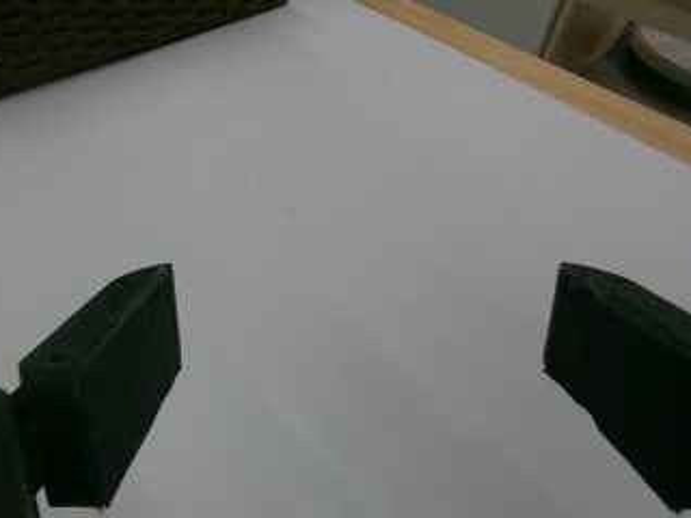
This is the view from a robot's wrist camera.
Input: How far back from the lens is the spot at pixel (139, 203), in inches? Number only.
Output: 11.4
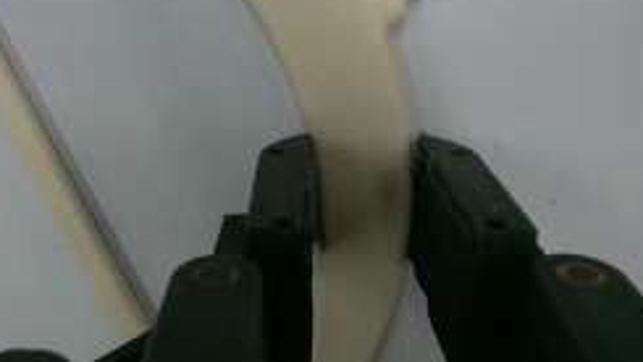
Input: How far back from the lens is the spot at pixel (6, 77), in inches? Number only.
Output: 4.0
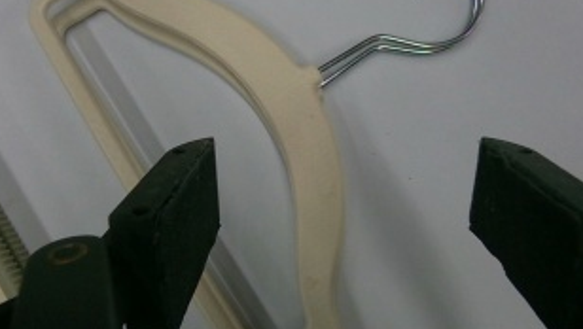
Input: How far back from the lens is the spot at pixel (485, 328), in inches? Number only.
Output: 5.8
